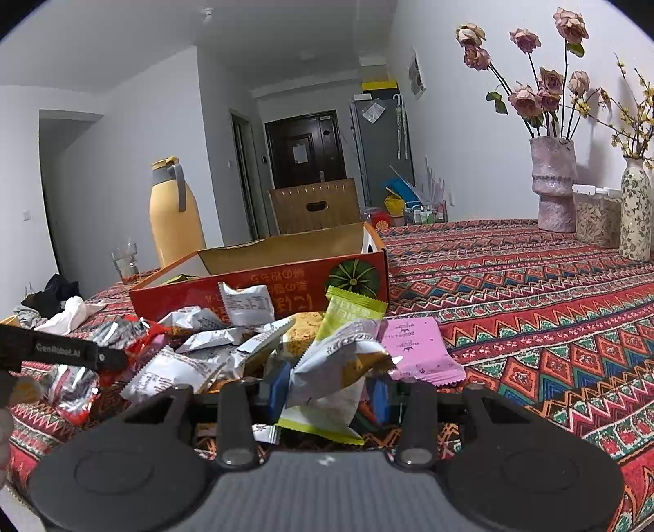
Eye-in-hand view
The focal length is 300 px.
Along the optical axis, the spot at column 257, row 118 is offset behind the pink packet at column 416, row 348 by 13.1 feet.
Along the optical axis, the spot at column 126, row 88 is offset behind the spot at column 559, row 414 by 6.9 feet.
